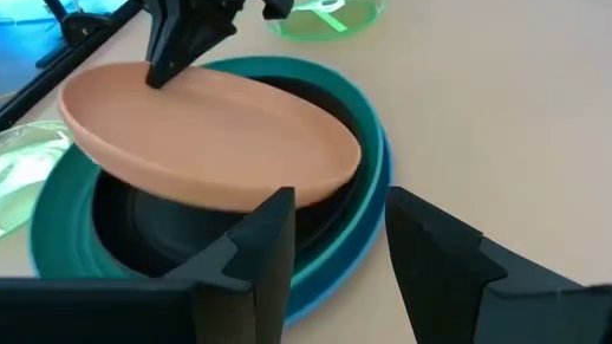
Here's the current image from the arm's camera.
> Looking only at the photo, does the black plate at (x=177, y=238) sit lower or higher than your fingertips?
lower
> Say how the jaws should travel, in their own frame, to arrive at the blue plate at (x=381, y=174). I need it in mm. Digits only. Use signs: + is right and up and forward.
+39, -51, +124
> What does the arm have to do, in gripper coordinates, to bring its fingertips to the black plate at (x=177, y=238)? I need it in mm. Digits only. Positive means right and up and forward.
-92, -92, +113
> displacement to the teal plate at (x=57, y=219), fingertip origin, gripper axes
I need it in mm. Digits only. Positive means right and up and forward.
-186, -93, +136
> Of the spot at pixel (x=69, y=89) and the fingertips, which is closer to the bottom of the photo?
the fingertips
